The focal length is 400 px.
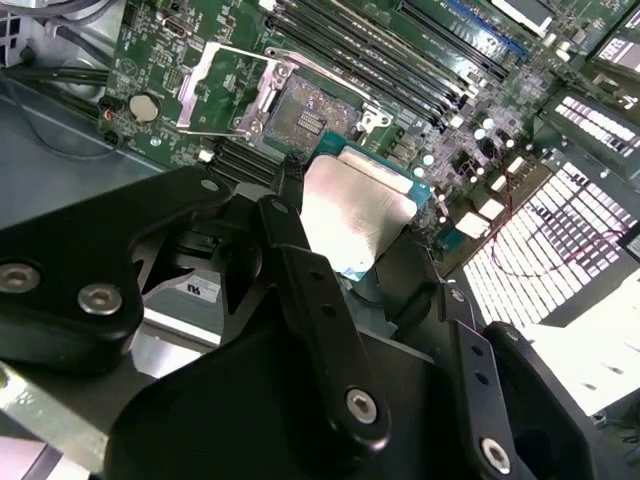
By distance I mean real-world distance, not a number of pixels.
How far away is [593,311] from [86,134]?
35.4cm

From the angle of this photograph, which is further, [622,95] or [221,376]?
[622,95]

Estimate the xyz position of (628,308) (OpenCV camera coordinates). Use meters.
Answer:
(0.157, 0.036, 0.199)

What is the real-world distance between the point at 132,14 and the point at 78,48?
63mm

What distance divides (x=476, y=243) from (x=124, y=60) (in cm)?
29.9

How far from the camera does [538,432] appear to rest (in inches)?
3.53

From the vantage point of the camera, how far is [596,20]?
0.256 meters

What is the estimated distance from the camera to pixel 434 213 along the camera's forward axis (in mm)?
342

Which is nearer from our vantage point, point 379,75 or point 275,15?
point 275,15

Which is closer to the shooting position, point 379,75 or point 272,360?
point 272,360

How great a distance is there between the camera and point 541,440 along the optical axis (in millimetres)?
88

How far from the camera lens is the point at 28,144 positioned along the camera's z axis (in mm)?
265

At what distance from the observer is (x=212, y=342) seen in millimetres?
219

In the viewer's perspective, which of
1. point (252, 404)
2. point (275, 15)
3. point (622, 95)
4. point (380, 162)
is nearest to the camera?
point (252, 404)

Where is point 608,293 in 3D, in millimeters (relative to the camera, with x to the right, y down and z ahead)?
(148, 28, 200)

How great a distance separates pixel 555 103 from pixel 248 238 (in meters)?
0.274

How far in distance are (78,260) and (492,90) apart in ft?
0.965

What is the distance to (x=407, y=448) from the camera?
6.7cm

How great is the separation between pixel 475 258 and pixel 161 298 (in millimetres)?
237

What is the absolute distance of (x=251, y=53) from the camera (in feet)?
0.886

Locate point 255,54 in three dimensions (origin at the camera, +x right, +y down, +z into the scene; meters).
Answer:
(-0.043, -0.125, 0.269)

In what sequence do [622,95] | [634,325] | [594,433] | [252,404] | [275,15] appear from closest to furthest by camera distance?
[252,404] → [594,433] → [622,95] → [275,15] → [634,325]

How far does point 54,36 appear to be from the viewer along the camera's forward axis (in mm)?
282
